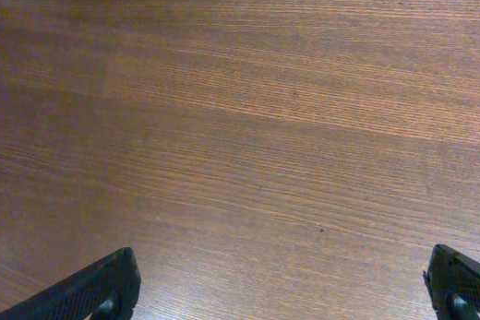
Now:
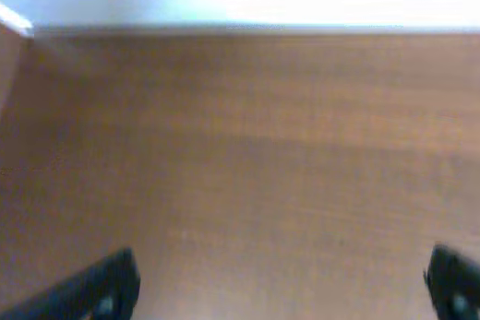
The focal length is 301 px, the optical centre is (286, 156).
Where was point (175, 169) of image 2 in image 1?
[145, 147]
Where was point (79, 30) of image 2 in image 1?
out of view
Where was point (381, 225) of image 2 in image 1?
[363, 214]
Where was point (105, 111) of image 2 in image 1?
[61, 76]
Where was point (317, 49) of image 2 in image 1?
[302, 13]
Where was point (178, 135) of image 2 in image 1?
[147, 108]
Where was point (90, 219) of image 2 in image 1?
[55, 199]
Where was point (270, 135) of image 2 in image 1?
[248, 112]
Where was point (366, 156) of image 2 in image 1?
[352, 140]
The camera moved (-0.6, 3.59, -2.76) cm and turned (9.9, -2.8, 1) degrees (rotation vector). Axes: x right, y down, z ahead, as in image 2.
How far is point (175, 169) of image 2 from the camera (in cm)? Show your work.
Match in image 1: (145, 147)
Lens distortion: small
With the camera's turn undone = (145, 147) rotated by (-9.9, 2.8, -1) degrees = (162, 201)
Parallax in y = 201 - 169 = 32 px
Pixels from centre = 201 - 156 = 45 px
Depth = (focal length * move down - pixels from centre * move ahead) / parallax = (301 * 3.59 - 45 * (-2.76)) / 32 = (1080.59 - (-124.2)) / 32 = 1204.79 / 32 = 37.6 cm
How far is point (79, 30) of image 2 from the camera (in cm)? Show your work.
Match in image 1: out of view, so can't triangulate
Depth: about 47.7 cm
